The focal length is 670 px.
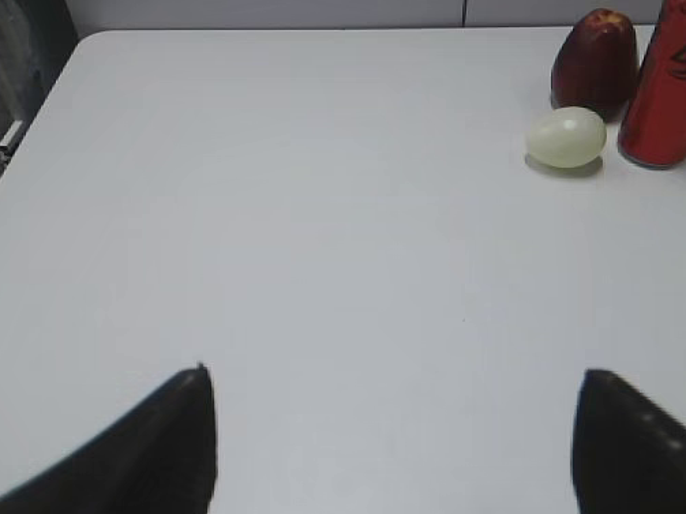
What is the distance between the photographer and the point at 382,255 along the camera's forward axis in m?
0.47

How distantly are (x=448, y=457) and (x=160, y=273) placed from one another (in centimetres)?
22.6

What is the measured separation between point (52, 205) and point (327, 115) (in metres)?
0.23

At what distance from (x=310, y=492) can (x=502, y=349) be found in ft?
0.47

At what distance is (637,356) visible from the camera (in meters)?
0.41

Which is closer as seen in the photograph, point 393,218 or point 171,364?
point 171,364

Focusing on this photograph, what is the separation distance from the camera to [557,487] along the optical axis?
354 mm

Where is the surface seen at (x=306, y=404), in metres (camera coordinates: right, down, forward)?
(-0.021, 0.085, 0.391)

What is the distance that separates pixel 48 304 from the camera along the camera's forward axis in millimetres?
445

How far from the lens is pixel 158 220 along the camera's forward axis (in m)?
0.49

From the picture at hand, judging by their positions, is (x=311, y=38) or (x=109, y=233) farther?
(x=311, y=38)

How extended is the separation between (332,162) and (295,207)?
2.31 inches

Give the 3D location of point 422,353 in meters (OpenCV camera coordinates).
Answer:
(0.049, 0.060, 0.410)

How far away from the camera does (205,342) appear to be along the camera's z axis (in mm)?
421

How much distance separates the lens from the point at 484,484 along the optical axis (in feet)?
1.17

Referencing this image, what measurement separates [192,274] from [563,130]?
28.6 cm

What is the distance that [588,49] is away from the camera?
1.726 feet

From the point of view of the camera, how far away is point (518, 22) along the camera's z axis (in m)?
0.67

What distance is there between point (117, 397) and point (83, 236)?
139mm

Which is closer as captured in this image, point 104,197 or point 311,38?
point 104,197

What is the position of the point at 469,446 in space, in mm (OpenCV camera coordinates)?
(70, 105, 370)

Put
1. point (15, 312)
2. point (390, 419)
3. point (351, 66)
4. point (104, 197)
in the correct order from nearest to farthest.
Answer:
point (390, 419)
point (15, 312)
point (104, 197)
point (351, 66)

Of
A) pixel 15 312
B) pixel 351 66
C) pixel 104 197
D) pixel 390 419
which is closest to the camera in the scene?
pixel 390 419
